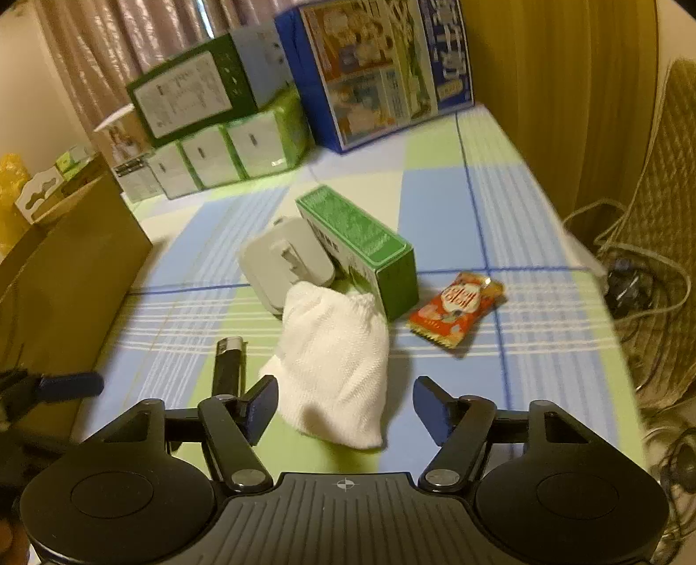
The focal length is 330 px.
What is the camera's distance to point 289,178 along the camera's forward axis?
43.7cm

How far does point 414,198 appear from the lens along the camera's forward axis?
13.35 inches

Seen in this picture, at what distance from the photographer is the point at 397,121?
0.460 meters

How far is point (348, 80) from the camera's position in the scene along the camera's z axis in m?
0.388

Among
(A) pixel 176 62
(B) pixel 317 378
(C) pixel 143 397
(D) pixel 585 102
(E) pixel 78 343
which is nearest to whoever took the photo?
(B) pixel 317 378

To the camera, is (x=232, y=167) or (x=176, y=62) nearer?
(x=176, y=62)

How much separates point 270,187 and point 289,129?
8.8 cm

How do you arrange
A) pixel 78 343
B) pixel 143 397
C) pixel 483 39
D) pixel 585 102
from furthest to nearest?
pixel 585 102 > pixel 483 39 > pixel 78 343 > pixel 143 397

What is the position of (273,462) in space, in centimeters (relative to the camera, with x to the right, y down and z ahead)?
(-4.6, 11.1, 17.9)

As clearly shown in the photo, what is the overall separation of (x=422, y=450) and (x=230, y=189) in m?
0.439

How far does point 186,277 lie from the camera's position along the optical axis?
34.0 cm

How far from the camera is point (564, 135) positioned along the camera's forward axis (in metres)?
0.550

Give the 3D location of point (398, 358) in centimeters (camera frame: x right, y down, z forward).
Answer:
(3.4, 5.0, 21.5)

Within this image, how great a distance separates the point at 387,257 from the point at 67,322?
0.315 m

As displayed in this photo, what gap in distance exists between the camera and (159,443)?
0.199 feet

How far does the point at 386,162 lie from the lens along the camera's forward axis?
0.407 metres

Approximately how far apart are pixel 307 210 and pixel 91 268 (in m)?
0.260

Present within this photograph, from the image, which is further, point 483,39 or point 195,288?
point 483,39

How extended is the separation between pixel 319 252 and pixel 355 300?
0.074 metres

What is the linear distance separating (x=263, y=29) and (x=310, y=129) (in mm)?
191

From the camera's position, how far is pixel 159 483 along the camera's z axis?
0.153 feet

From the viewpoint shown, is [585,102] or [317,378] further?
[585,102]

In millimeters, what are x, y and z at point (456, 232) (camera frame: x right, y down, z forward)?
(98, -47, 289)
